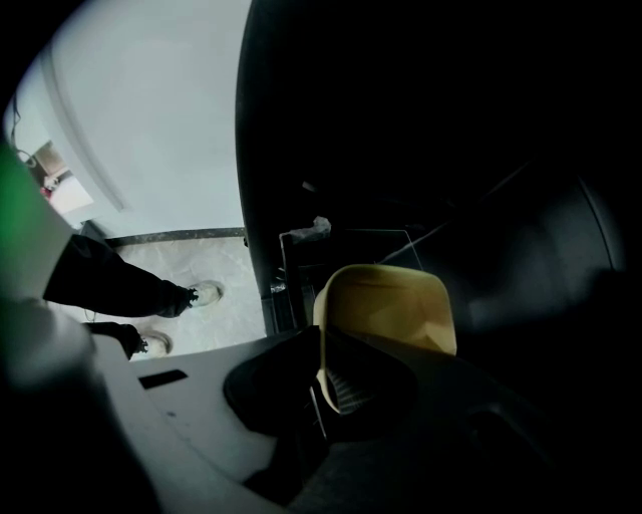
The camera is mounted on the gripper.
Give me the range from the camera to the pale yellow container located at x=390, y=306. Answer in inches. That's 5.9 inches.
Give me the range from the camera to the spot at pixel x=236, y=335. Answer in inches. That's 23.1 inches.
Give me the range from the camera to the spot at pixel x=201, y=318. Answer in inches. That's 22.0 inches.
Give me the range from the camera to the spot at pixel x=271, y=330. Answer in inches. That's 23.8 inches.
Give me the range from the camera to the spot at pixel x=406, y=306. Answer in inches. That's 6.0 inches.
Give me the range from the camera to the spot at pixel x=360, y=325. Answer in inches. That's 5.7 inches.
